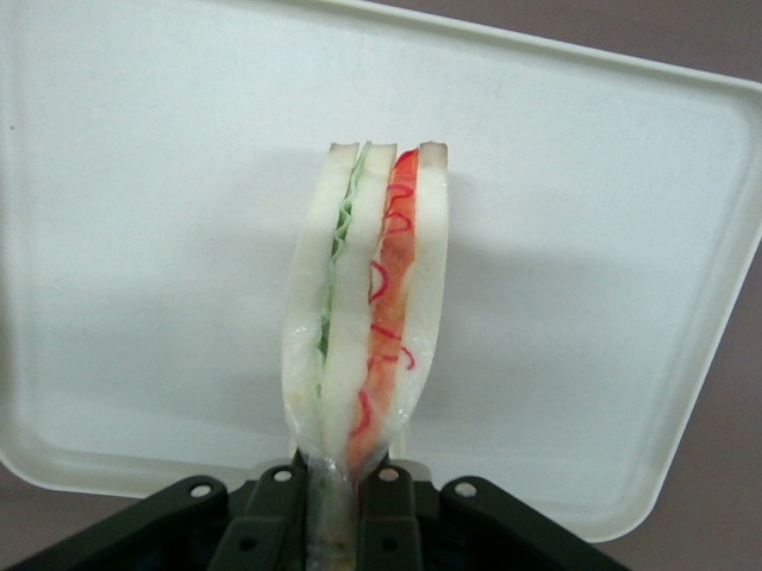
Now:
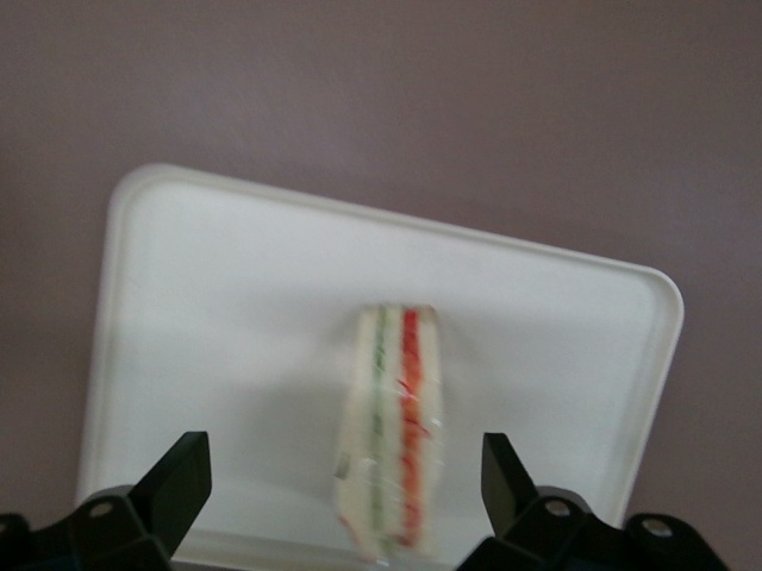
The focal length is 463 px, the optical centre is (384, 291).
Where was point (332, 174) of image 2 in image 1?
out of view
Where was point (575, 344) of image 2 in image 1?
[633, 204]
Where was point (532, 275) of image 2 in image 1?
[577, 102]
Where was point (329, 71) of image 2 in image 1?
out of view
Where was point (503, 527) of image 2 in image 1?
on the gripper
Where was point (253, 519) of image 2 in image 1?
[209, 444]
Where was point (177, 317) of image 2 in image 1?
[76, 175]
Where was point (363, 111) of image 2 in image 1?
out of view
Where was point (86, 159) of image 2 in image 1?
out of view
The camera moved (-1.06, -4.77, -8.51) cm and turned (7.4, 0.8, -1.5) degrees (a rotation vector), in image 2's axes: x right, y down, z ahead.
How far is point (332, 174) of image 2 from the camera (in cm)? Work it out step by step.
In image 1: out of view, so can't triangulate
Depth ~ 29.8 cm
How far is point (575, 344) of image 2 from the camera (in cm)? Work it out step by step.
In image 1: (633, 204)
Lens distortion: small
With the camera's turn undone = (633, 204) rotated by (-7.4, -0.8, 1.5) degrees = (623, 271)
Shift in y = 271 - 344 = -73 px
Pixels from centre = 271 - 291 = -20 px
Depth = (focal length * move down - pixels from centre * move ahead) / shift = (463 * (-4.77) - (-20) * (-8.51)) / (-73) = (-2208.51 - 170.2) / (-73) = -2378.71 / (-73) = 32.6 cm
